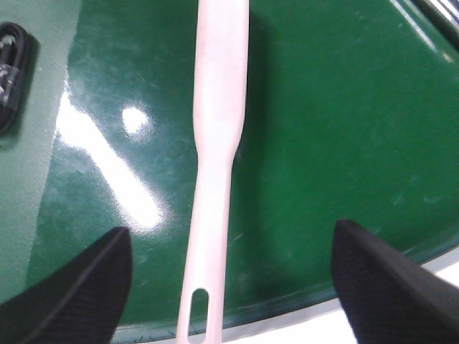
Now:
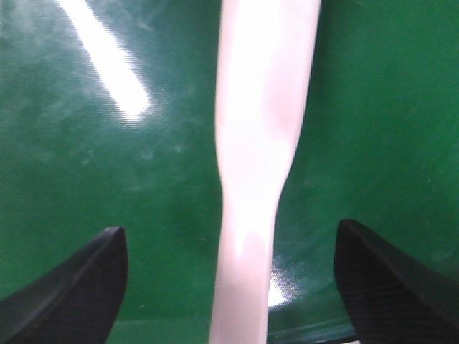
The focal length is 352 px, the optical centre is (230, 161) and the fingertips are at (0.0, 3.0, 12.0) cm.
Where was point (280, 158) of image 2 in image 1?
[229, 132]
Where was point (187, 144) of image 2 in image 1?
[180, 155]
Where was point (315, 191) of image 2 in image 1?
[270, 184]
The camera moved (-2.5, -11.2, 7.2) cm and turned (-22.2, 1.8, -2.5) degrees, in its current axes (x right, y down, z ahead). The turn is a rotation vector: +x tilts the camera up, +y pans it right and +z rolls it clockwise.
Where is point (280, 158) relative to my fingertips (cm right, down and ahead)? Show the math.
In image 1: (229, 132)
Lens distortion: small
Without the rotation = (229, 132) rotated by (22.2, -1.8, 2.5) degrees = (222, -18)
Disparity in y = -18 - 158 = -176 px
Pixels from centre = -18 - 161 = -179 px
Depth = (focal length · move down - pixels from centre · move ahead) / disparity = (352 · (-11.2) - (-179) · 7.2) / (-176) = (-3942.4 - (-1288.8)) / (-176) = -2653.6 / (-176) = 15.1 cm
Right of the camera = (x - centre x) · depth / focal length = (280 - 230) · 15.1 / 352 = 2.1 cm
Down from the camera = (y - centre y) · depth / focal length = (158 - 161) · 15.1 / 352 = -0.1 cm
From the fingertips = (right, down, depth) - fingertips = (2.1, -0.1, 15.1) - (0.0, 3.0, 12.0) = (2.1, -3.1, 3.1) cm
Between the fingers? no
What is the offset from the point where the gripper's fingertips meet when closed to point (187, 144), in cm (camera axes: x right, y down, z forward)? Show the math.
In image 1: (180, 155)
Lens distortion: small
Without the rotation = (180, 155) rotated by (22.2, -1.8, 2.5) degrees = (167, 7)
Disparity in y = 7 - 144 = -137 px
Pixels from centre = 7 - 161 = -154 px
Depth = (focal length · move down - pixels from centre · move ahead) / disparity = (352 · (-11.2) - (-154) · 7.2) / (-137) = (-3942.4 - (-1108.8)) / (-137) = -2833.6 / (-137) = 20.7 cm
Right of the camera = (x - centre x) · depth / focal length = (187 - 230) · 20.7 / 352 = -2.5 cm
Down from the camera = (y - centre y) · depth / focal length = (144 - 161) · 20.7 / 352 = -1.0 cm
From the fingertips = (right, down, depth) - fingertips = (-2.5, -1.0, 20.7) - (0.0, 3.0, 12.0) = (-2.5, -4.0, 8.7) cm
Between the fingers? no
